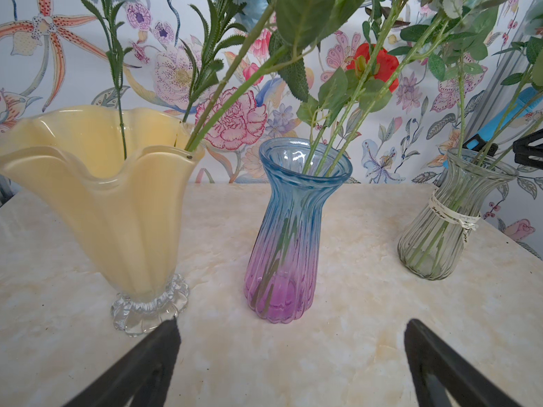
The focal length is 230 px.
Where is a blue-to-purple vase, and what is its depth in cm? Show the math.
Pixel: (286, 230)
Edge pixels: (258, 315), (310, 146)
Size in the image = sqrt((310 - 258)^2 + (315 - 146)^2) = 177 px
Real size ≈ 21.8 cm
Distance from the camera = focal length * real size / size in the image = 230 * 21.8 / 177 = 28.3 cm
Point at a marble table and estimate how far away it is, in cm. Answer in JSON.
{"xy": [358, 359], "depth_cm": 30.3}
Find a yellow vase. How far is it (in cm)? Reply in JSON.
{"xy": [108, 200], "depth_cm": 16.8}
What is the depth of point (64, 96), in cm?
41.9
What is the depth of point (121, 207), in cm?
18.3
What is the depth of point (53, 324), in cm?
27.7
